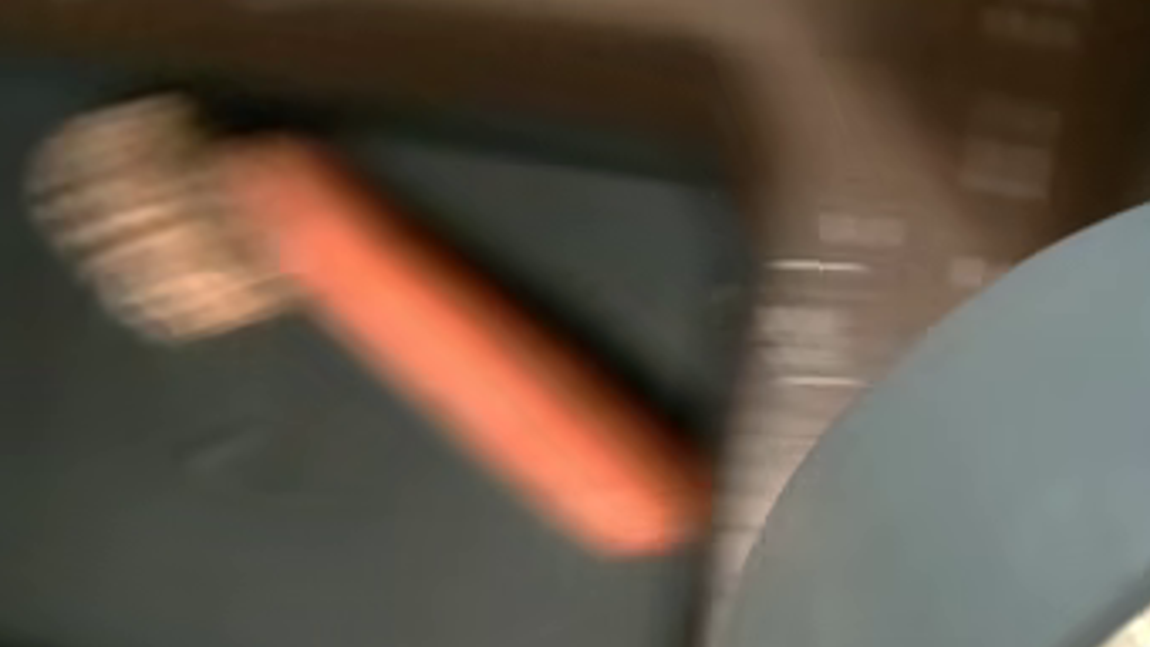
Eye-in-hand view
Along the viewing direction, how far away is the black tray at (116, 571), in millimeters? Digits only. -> 289
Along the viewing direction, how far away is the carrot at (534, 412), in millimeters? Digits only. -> 239
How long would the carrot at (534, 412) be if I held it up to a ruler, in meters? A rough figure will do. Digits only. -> 0.14
